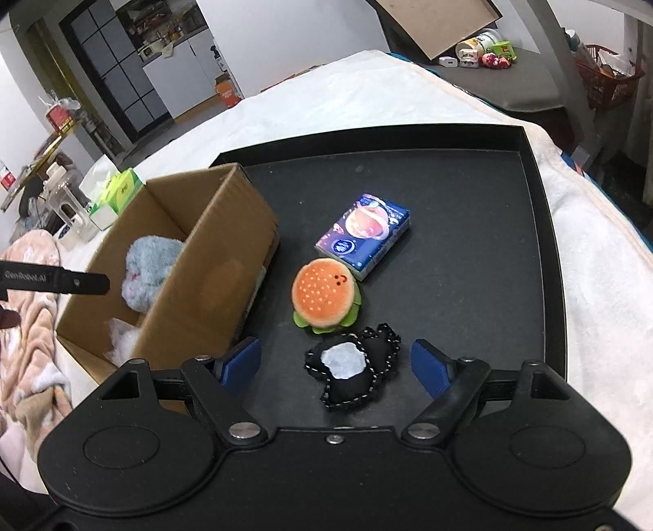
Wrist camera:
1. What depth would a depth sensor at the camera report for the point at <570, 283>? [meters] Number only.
0.19
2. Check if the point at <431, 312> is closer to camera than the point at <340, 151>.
yes
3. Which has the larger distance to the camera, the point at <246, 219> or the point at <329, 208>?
point at <329, 208>
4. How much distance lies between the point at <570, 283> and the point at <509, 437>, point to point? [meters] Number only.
0.21
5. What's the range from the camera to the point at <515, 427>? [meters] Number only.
0.05
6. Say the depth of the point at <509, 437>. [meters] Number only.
0.05
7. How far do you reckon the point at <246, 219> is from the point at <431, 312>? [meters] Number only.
0.16
